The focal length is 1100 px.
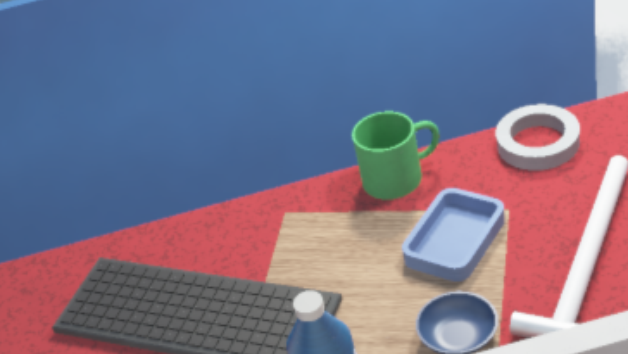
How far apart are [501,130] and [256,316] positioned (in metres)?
0.445

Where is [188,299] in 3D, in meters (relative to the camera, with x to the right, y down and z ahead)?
(-0.160, 0.157, 1.406)

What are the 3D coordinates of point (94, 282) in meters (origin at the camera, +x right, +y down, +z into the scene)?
(-0.293, 0.141, 1.465)

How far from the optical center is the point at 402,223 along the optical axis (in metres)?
1.464

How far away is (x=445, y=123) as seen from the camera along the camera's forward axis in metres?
1.946

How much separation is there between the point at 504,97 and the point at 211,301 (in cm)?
77.0

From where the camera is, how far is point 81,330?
1404mm

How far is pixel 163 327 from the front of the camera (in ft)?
4.525

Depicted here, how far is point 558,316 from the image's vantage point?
4.141 ft

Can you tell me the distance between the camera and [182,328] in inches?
54.07

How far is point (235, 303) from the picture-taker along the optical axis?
1.388 metres

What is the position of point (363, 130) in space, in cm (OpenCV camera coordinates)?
(6.8, -6.4, 151.5)

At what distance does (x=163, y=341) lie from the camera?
136.4 cm

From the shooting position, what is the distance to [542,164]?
1.488 metres
